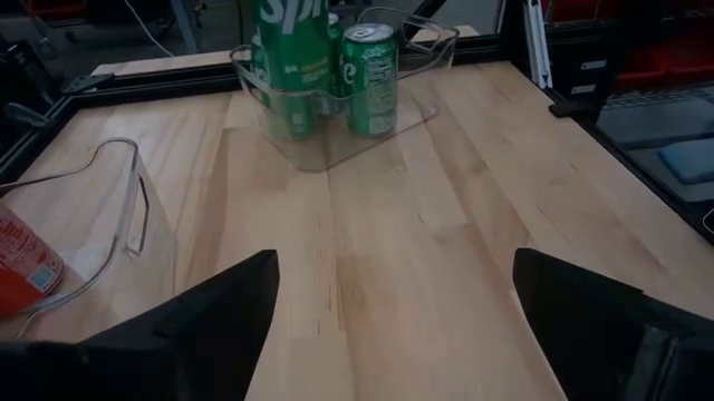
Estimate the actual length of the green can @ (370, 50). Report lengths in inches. About 5.0 in.
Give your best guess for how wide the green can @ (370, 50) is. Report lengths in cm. About 6.1 cm.
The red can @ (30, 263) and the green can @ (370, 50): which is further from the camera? The green can.
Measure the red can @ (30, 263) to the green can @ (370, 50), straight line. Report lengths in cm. About 36.1 cm.
